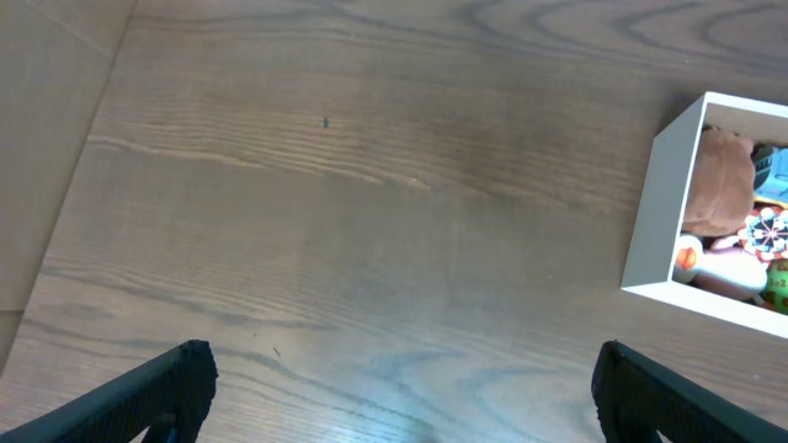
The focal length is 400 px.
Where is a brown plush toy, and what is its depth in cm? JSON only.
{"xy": [720, 198], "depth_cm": 36.8}
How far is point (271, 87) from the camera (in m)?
0.556
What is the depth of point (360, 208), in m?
0.498
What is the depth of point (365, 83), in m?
0.536
